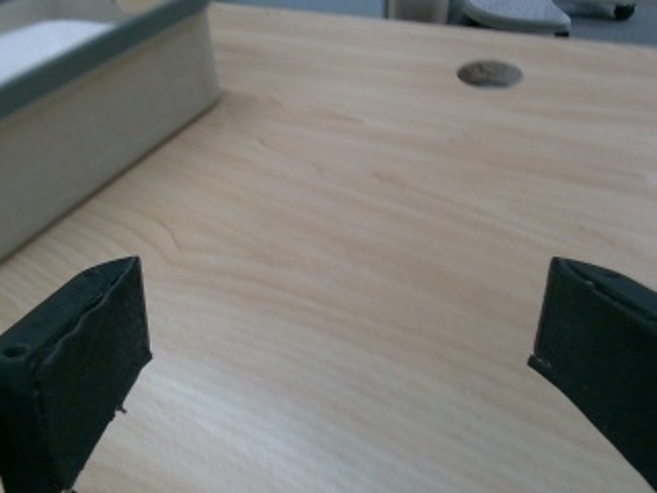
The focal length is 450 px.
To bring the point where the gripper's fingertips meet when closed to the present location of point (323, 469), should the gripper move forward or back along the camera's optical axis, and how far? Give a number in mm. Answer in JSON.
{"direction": "forward", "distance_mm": 50}

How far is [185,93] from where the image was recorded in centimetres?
32.3

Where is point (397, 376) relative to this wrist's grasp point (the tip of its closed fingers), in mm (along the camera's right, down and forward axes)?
(26, 48, 74)

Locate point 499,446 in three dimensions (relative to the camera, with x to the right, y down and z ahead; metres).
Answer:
(0.062, 0.073, 0.165)

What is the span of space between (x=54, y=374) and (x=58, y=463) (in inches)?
0.49

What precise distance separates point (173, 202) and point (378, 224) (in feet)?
0.42

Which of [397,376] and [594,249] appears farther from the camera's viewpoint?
[594,249]

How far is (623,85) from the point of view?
1.093 ft

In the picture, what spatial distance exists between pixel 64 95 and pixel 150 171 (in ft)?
0.24

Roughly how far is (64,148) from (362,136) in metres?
0.19

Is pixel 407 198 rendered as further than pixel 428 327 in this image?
Yes

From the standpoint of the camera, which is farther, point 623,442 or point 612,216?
point 612,216

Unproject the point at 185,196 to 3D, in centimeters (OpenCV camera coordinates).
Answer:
(-9.1, -3.2, 28.0)

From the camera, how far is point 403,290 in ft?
0.71

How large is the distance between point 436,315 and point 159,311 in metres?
0.13

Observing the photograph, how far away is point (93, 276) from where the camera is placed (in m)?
0.08

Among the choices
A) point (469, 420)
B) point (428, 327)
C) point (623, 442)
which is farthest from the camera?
point (428, 327)

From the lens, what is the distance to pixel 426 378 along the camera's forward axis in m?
0.18

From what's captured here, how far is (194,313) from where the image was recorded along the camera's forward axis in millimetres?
215

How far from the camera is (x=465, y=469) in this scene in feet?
0.53

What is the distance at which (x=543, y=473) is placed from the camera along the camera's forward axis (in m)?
0.16

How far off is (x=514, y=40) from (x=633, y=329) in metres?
0.40

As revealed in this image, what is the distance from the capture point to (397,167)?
0.29m

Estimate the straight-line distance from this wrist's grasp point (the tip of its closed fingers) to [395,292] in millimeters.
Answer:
110

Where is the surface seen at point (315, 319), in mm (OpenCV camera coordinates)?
(-7, 34, 209)

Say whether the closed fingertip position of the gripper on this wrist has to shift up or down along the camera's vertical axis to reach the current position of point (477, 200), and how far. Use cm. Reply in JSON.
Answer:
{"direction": "up", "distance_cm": 3.3}

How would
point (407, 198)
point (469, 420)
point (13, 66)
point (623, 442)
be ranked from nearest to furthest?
point (623, 442) → point (469, 420) → point (407, 198) → point (13, 66)
